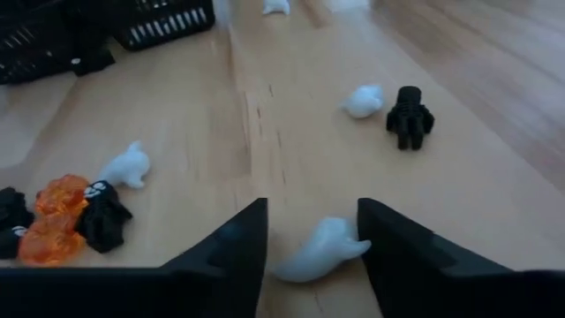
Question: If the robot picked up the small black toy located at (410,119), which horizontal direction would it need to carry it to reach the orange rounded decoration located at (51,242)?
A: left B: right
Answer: A

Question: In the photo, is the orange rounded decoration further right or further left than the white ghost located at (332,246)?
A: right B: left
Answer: B

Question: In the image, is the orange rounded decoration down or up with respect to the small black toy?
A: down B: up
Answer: A

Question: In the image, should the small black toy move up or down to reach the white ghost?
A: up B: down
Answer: B

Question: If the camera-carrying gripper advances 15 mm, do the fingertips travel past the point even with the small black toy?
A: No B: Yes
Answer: A

